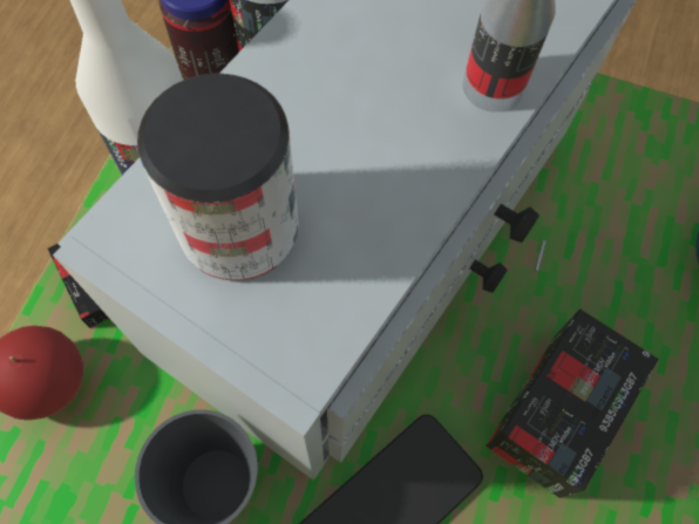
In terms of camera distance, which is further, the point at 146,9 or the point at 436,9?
the point at 146,9

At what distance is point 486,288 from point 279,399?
263 millimetres

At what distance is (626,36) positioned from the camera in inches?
68.37

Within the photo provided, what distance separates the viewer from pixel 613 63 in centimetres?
170.4

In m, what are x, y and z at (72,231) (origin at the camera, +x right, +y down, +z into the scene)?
(-0.172, -0.019, 0.448)

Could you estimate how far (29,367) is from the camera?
570 mm

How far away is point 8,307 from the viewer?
1439mm

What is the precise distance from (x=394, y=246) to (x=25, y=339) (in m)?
0.326

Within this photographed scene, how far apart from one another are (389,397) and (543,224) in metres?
0.231

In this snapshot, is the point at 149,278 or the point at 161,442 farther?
the point at 161,442

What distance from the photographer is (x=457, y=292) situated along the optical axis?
677 millimetres

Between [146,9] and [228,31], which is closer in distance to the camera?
[228,31]

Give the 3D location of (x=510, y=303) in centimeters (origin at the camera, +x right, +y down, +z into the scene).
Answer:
(15.1, 3.8, 67.4)

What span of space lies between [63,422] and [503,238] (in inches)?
17.11

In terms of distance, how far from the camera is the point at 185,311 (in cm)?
43.0

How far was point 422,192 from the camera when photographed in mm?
464

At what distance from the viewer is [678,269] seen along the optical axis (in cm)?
69.1

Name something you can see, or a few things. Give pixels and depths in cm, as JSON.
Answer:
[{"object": "can", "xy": [223, 172], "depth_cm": 34.1}, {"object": "cup", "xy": [196, 473], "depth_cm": 60.5}, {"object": "box", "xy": [572, 405], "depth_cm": 57.1}, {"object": "jar", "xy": [198, 24], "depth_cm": 66.4}]
